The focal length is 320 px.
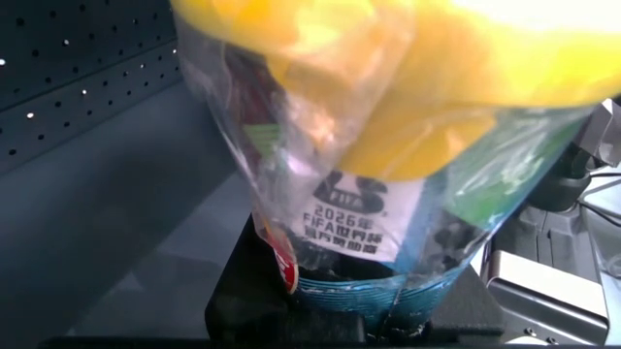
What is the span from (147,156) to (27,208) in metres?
0.11

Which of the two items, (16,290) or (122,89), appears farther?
(122,89)

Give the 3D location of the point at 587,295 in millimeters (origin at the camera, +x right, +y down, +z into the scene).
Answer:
(366, 160, 432)

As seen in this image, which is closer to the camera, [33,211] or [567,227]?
[33,211]

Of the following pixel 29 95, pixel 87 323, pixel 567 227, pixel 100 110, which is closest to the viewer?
pixel 87 323

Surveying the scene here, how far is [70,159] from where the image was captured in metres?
0.30

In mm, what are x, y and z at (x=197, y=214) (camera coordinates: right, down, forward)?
(-109, 36, 299)

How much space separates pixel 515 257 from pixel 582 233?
0.15 m

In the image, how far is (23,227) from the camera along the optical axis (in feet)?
0.82

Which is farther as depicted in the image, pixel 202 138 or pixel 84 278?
pixel 202 138

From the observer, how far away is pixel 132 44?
333 mm

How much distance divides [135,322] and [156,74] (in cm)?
28.4

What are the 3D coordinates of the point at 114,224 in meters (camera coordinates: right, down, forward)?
(-0.171, 0.041, 0.272)

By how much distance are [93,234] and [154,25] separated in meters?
0.23

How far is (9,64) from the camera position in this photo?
0.24m

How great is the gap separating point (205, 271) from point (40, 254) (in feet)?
0.40

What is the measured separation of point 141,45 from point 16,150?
156 mm

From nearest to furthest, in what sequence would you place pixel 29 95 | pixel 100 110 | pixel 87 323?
pixel 87 323
pixel 29 95
pixel 100 110

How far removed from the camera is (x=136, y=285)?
0.24m

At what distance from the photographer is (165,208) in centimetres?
29.4

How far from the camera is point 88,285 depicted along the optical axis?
23.4 cm

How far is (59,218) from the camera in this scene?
263 mm

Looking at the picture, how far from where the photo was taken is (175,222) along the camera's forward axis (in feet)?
0.94
